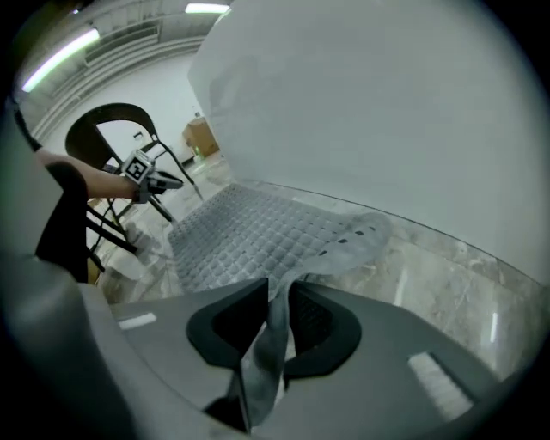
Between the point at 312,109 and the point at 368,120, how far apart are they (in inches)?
4.53

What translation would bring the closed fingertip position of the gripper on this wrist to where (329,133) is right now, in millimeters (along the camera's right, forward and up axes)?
(114, 129, 228)

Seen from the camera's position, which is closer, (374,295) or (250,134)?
(374,295)

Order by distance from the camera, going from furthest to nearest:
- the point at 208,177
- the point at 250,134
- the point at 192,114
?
the point at 192,114, the point at 208,177, the point at 250,134

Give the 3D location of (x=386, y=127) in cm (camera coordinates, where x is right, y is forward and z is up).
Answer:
(18.2, 15.5, 15.1)

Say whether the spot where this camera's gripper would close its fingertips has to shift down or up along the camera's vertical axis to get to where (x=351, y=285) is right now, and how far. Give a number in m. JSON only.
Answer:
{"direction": "down", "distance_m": 0.054}

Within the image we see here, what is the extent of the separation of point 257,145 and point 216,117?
0.260 meters

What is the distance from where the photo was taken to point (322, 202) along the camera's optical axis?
1.103 feet

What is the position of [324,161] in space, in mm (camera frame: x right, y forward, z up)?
(110, 287, 133)

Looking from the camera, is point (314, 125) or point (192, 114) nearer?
point (314, 125)

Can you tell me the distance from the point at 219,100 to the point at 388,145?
0.548 m

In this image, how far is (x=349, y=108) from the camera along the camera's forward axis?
17.6 centimetres

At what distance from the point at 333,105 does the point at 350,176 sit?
153 millimetres

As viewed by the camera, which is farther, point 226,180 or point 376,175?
point 226,180

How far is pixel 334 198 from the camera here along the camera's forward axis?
0.332 m

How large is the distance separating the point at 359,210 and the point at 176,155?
3.350 m

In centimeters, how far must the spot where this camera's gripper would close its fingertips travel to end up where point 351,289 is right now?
14.8

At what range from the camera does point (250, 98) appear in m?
0.290

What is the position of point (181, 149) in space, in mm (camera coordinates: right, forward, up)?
(-2086, 2262, 1480)

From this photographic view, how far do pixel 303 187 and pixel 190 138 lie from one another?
2.492 m

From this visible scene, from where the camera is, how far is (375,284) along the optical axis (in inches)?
6.34

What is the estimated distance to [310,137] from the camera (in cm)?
27.1

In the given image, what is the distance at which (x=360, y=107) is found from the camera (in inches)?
6.40

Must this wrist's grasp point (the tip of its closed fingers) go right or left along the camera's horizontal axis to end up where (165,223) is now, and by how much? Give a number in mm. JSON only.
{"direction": "left", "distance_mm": 560}

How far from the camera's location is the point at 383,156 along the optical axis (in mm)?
189

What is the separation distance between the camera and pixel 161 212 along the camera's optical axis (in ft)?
1.681

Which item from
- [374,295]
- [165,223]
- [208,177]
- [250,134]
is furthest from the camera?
[208,177]
